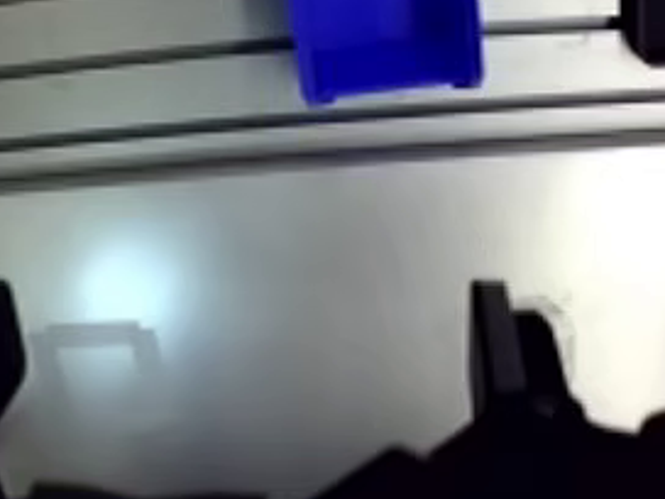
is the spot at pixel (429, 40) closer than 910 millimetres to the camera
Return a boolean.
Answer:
true
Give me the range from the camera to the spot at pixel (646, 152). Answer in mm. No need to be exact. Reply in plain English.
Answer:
It's about 593 millimetres away.
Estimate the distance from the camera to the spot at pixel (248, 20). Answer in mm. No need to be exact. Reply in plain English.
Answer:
568 millimetres or so.
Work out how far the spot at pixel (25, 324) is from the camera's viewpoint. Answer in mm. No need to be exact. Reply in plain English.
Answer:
The depth is 659 millimetres.
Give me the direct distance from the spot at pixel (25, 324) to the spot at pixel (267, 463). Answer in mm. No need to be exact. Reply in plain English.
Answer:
About 211 millimetres.
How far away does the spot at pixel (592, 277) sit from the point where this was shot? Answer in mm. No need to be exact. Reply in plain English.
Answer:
The spot at pixel (592, 277) sits about 634 millimetres away.
